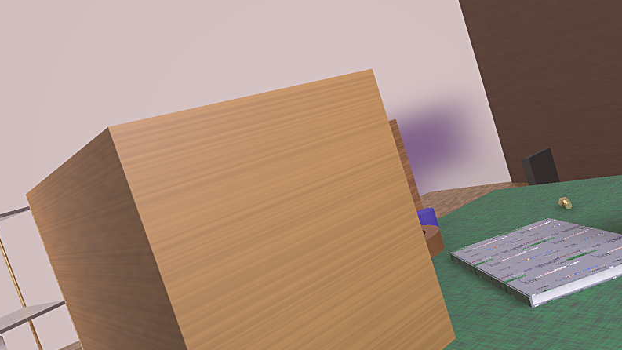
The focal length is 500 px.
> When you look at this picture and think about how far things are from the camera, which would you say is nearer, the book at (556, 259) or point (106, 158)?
Point (106, 158).
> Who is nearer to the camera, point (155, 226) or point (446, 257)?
Point (155, 226).
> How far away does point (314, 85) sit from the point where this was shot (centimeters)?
34.2 cm.
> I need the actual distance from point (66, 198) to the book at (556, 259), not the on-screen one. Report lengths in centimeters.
41.9 cm.
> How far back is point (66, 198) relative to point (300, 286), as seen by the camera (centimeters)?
6.0 cm.
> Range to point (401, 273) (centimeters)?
36.5 cm.
